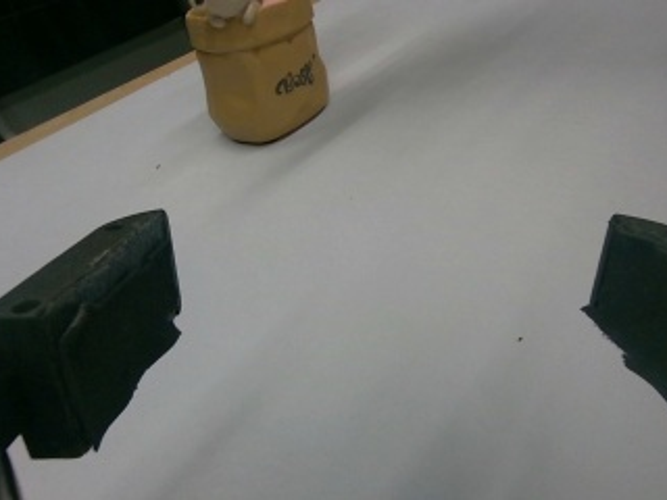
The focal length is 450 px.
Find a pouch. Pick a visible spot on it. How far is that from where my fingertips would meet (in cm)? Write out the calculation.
Where the fingertips would meet: at (392, 258), depth ≈ 11.2 cm
Pouch: at (259, 69), depth ≈ 26.7 cm
Ahead = object depth − fingertip depth = 26.7 − 11.2 = 15.5 cm
Right of the fingertips ≈ -6.5 cm
Down from the fingertips ≈ -10.9 cm
Distance = √(ahead² + right² + down²) = √(15.5² + (-6.5)² + (-10.9)²) = 20.0 cm
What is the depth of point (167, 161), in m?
0.306
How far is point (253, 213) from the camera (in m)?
0.245
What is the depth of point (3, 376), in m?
0.062
